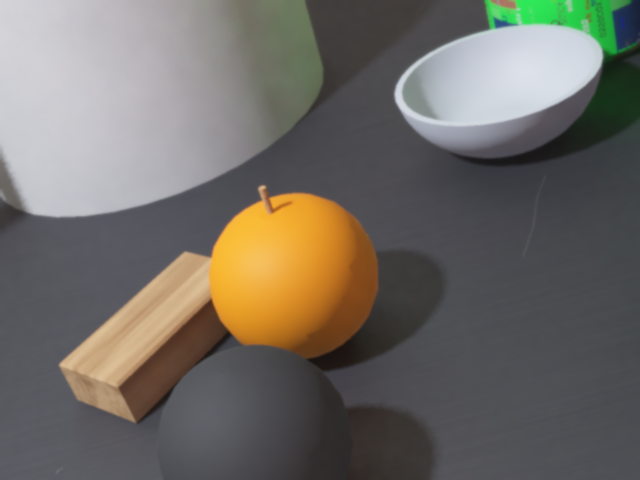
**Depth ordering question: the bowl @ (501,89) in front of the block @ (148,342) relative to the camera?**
No

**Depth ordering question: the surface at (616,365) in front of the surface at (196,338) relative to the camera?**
Yes

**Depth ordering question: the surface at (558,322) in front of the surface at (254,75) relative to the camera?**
Yes

